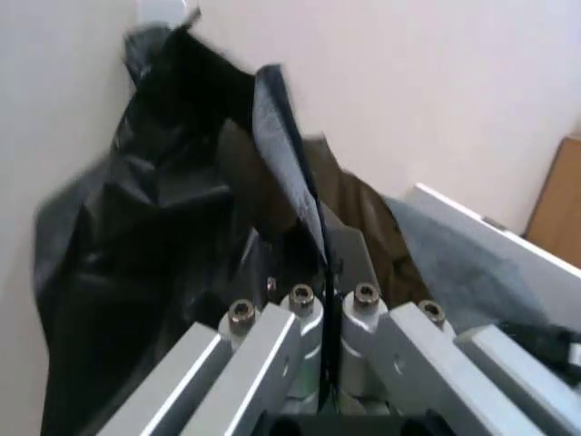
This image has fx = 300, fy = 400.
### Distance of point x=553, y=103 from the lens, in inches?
43.9 in.

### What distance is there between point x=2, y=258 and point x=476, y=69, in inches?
37.1 in.

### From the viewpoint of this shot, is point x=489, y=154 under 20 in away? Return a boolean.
False

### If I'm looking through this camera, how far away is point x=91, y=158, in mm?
320 mm.

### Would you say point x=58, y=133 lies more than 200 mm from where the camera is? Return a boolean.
True

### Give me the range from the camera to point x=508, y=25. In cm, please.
75.8 cm.

